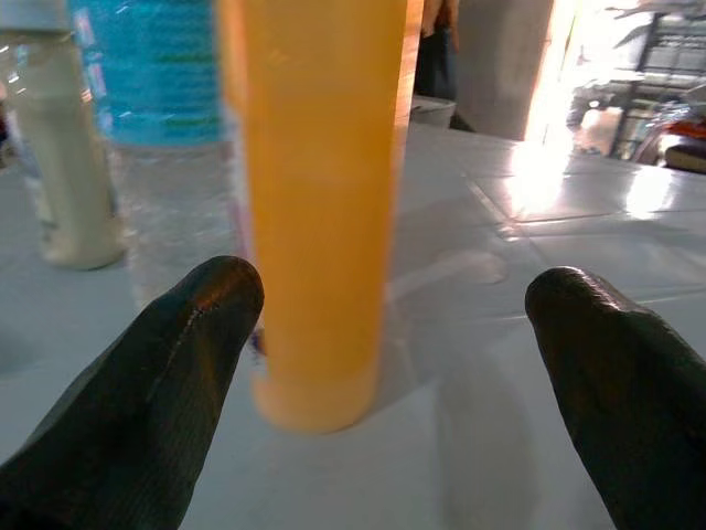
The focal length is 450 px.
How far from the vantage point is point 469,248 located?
308 mm

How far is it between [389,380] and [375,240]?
0.078 meters

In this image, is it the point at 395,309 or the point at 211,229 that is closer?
the point at 211,229

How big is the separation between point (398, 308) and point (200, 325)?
0.172m

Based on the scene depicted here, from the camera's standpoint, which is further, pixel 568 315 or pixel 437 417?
pixel 437 417

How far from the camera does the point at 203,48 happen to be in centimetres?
13.5

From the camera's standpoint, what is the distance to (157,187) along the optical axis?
15.4 centimetres

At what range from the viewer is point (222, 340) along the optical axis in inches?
3.21

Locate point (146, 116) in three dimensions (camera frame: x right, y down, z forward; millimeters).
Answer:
(-66, -45, 141)

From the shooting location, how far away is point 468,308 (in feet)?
0.788

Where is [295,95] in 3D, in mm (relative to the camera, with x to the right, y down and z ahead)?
(-14, -39, 106)

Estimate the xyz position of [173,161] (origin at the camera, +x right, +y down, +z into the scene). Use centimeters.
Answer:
(-6.0, -3.3, 15.0)

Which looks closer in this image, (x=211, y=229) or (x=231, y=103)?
(x=231, y=103)

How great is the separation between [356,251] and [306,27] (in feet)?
0.194

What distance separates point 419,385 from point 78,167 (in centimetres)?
19.1

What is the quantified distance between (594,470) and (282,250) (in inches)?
3.45

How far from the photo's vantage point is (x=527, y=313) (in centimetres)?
10.2

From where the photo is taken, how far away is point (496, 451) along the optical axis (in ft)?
0.520

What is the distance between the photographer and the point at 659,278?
0.949 ft

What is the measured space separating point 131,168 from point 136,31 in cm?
4.4

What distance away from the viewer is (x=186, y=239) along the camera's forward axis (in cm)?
16.5

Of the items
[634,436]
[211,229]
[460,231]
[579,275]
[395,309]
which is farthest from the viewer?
[460,231]

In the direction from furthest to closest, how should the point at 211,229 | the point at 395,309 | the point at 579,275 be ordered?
the point at 395,309, the point at 211,229, the point at 579,275
